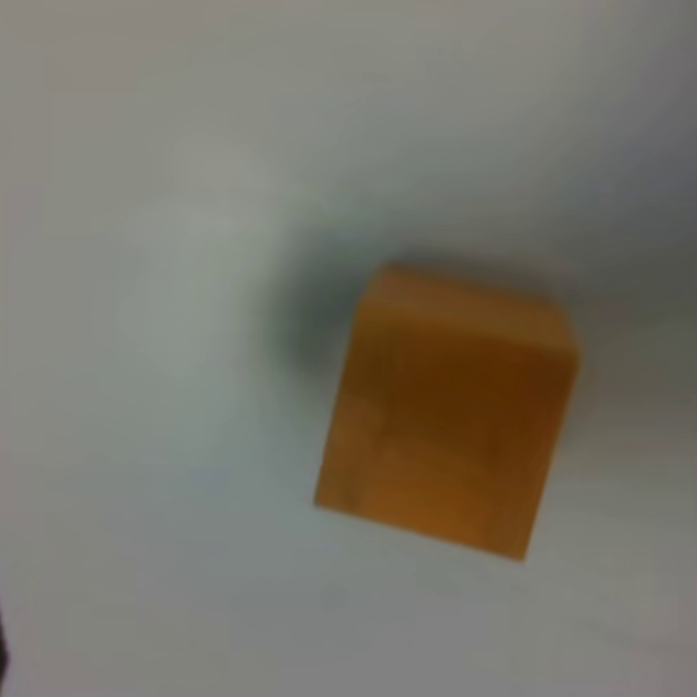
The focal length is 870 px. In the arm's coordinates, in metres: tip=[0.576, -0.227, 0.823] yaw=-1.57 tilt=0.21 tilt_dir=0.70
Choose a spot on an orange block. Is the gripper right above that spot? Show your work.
Orange block: at (462, 369)
Spot straight below the gripper: (373, 480)
Offset right in the image ~ 0.015 m
Offset up in the image ~ 0.021 m
Image right, in the arm's axes = (cos(yaw), sin(yaw)) = (cos(-1.57), sin(-1.57)) = (0.001, -1.000)
Image up, in the arm's axes = (-sin(yaw), cos(yaw)) = (1.000, 0.001)
Move = offset right * image right + offset up * image up = 0.015 * (0.001, -1.000) + 0.021 * (1.000, 0.001) = (0.021, -0.015) m
New position = tip + move = (0.576, -0.227) + (0.021, -0.015) = (0.597, -0.242) m
Distance to move = sqrt(0.021**2 + (-0.015)**2) = 0.026 m
Lined up (within 0.02 m)? 0.026 >= 0.02, so no
